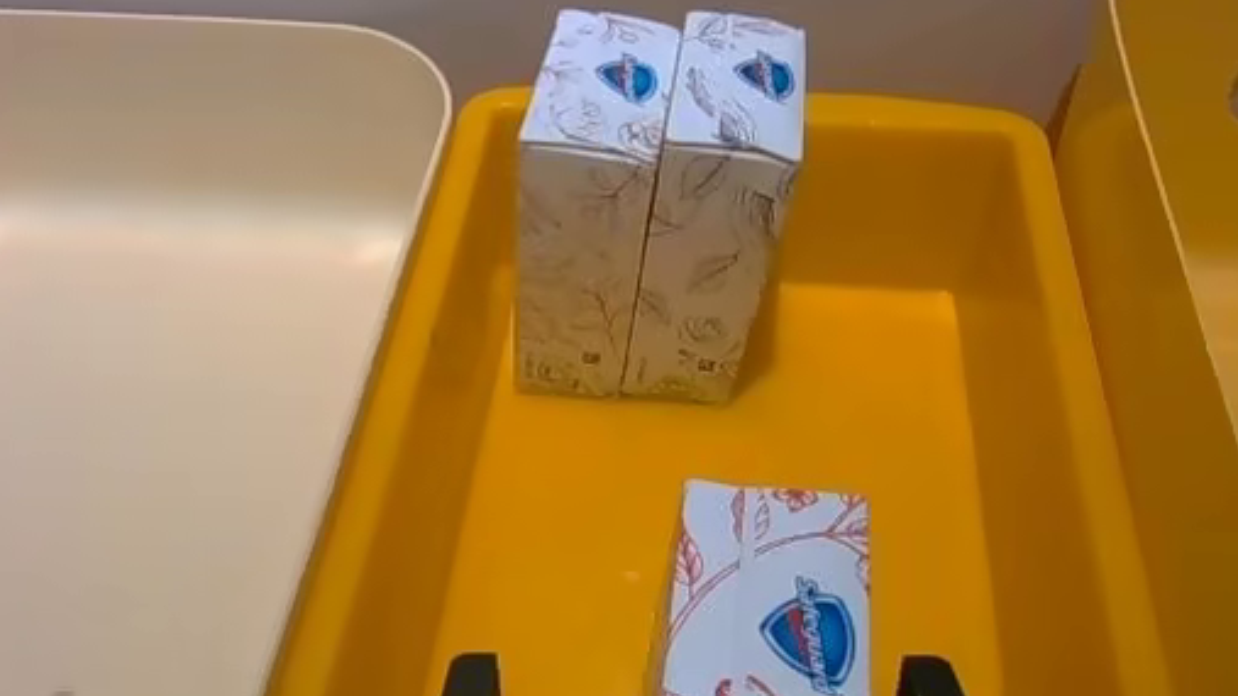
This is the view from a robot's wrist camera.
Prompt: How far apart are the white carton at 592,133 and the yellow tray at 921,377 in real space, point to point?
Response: 14.7 cm.

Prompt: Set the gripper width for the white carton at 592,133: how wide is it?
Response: 3.3 cm.

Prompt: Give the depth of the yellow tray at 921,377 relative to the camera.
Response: 32.5 cm.

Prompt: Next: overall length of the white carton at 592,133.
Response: 11.1 cm.

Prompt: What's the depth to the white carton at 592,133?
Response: 23.7 cm.

